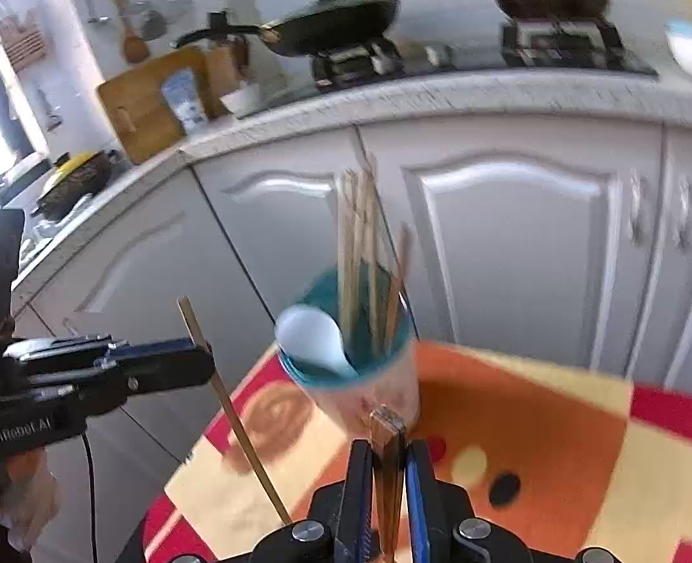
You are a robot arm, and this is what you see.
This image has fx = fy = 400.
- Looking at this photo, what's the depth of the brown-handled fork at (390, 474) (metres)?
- Somewhere near 0.110 m.
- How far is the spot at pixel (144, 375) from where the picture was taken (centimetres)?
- The spot at pixel (144, 375) sits about 15.6 cm away.
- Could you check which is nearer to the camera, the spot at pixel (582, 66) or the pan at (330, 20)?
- The spot at pixel (582, 66), by the look of it.
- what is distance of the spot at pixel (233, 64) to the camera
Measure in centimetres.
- Depth: 100.5 cm.
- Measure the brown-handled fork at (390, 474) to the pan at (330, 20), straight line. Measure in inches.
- Close to 31.8 in.
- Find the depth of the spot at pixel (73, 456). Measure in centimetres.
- Depth: 62.9 cm.
